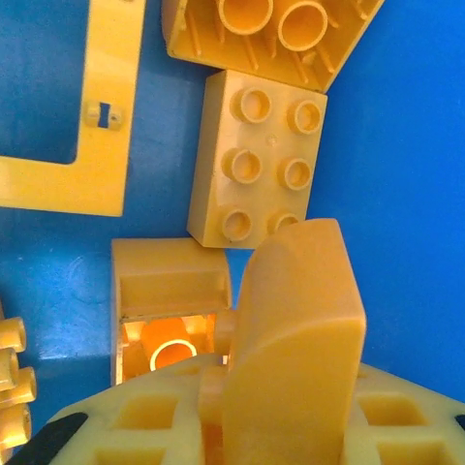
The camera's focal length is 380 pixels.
1. Does reaching the yellow six-stud brick at (255, 160) with the camera take a longer move than reaching the sloped yellow lego at (291, 330)?
Yes.
2. If the hollow yellow brick at (170, 292) were mistakenly moved to exactly where the yellow six-stud brick at (255, 160) is, would it shift to the left or right?
Right.
3. If this photo were rotated 90 degrees clockwise, would the sloped yellow lego at (291, 330) be below or above the hollow yellow brick at (170, 292)?
Below.
4. Applying a synthetic depth-of-field filter focused right near the lens, which would lose more detail, the sloped yellow lego at (291, 330) or the yellow six-stud brick at (255, 160)?
The yellow six-stud brick.
